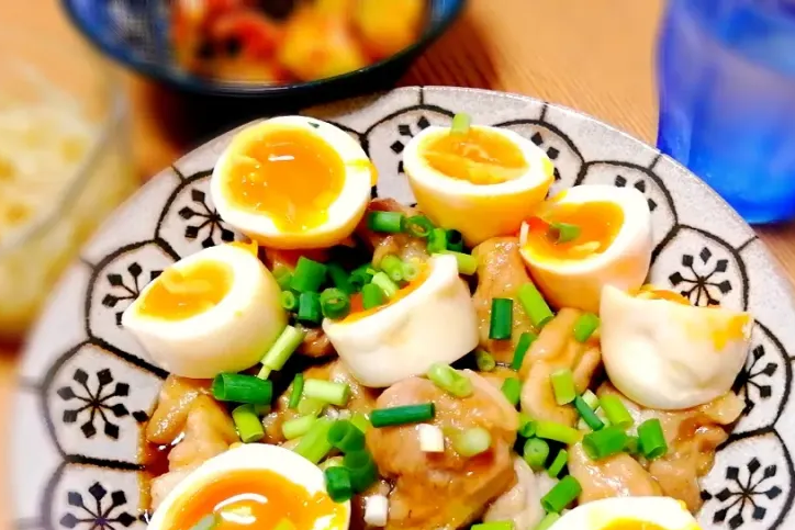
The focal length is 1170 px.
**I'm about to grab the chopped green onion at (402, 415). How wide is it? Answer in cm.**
0.4 cm.

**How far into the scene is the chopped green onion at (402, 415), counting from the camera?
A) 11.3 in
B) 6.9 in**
A)

